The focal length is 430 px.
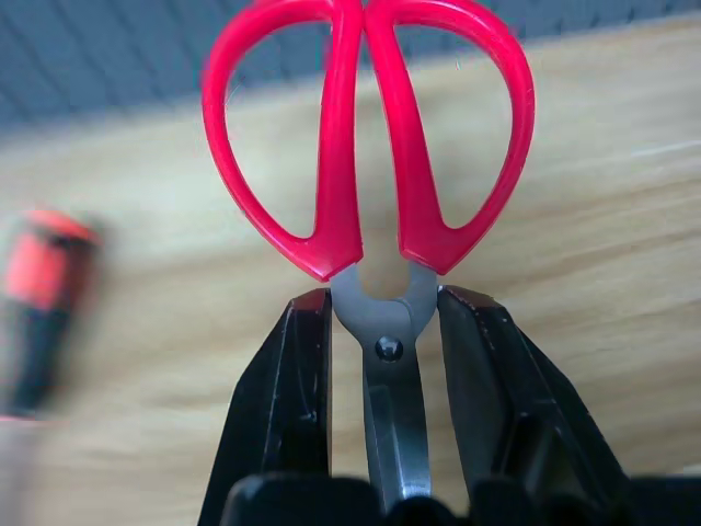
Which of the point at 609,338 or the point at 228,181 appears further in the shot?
the point at 609,338

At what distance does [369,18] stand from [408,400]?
90mm

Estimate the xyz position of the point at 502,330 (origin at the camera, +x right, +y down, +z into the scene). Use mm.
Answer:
(28, 12, 78)

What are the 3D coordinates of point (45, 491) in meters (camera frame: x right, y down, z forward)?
(-0.116, 0.086, 0.163)

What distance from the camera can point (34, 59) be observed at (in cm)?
21.3

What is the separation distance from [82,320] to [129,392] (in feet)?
0.139

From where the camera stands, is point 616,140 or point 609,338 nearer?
point 609,338

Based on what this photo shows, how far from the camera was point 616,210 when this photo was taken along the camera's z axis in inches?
8.06

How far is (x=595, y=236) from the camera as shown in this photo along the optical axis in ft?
0.652

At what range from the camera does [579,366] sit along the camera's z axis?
17.2 cm

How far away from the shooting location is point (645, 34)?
261mm

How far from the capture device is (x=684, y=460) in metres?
0.156

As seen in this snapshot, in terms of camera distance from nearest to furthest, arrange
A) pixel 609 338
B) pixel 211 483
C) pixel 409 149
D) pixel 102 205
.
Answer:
pixel 211 483, pixel 409 149, pixel 609 338, pixel 102 205

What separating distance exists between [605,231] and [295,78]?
0.182 m

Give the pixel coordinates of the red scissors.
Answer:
[366,143]

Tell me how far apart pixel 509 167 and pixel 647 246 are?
0.131 m

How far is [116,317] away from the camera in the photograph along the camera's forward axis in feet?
0.624

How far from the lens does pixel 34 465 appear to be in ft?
0.547
